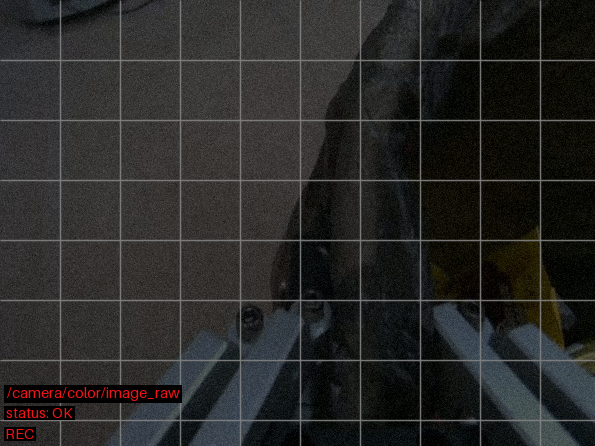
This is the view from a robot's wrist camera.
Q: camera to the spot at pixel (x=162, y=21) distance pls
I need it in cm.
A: Approx. 108.7 cm.
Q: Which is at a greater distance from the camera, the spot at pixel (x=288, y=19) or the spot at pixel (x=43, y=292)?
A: The spot at pixel (x=288, y=19).
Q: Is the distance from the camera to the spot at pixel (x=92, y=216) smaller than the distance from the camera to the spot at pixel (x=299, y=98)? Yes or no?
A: Yes.
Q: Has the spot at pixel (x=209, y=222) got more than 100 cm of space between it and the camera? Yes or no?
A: No.
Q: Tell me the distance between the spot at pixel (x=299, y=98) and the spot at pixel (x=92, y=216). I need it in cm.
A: Approx. 53.9 cm.
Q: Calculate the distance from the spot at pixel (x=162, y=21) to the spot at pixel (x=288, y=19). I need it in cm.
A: Approx. 46.3 cm.
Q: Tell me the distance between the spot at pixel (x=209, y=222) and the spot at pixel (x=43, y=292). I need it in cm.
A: Approx. 33.9 cm.
